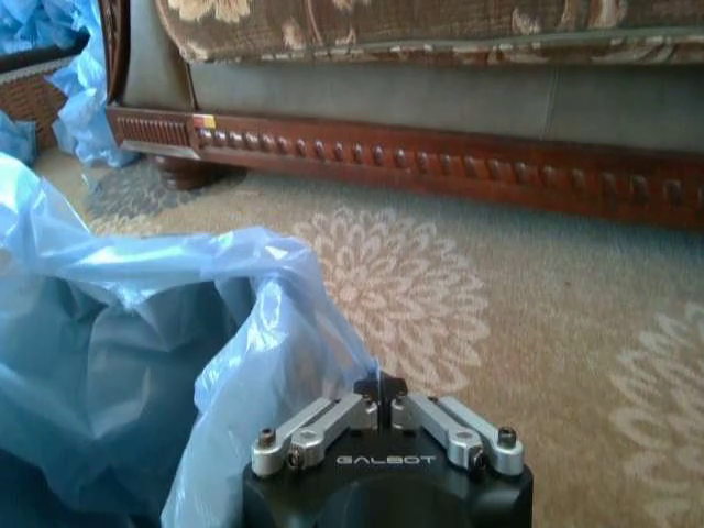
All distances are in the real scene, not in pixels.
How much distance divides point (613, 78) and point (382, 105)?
0.331 metres

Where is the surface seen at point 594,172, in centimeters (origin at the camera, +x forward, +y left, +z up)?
(53.0, -35.5, 11.0)

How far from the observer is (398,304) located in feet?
1.911

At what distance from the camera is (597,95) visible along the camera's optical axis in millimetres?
496

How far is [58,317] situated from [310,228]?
53.5 centimetres

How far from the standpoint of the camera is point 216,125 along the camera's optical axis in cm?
74.5

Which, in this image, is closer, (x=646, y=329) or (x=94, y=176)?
(x=646, y=329)

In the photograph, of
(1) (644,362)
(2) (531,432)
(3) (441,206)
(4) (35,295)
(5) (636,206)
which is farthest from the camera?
(3) (441,206)

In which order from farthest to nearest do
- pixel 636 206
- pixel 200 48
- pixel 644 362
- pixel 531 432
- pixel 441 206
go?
pixel 441 206 > pixel 200 48 > pixel 636 206 > pixel 644 362 > pixel 531 432

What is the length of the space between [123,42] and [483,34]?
2.350 ft

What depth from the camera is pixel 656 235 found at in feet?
2.098

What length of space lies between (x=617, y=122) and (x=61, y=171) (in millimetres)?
1341

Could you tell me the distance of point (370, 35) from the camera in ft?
1.597

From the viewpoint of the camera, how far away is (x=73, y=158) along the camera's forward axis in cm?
109.3

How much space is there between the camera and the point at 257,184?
2.913 ft

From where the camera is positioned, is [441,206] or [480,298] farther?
[441,206]

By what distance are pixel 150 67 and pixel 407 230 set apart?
58.9 cm

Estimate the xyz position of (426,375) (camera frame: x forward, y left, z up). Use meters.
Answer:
(0.488, -0.096, -0.107)

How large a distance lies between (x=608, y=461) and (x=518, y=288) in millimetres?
234

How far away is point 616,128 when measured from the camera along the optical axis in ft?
1.664

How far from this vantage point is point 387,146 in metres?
0.630

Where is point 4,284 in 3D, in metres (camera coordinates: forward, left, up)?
(0.211, 0.208, -0.006)
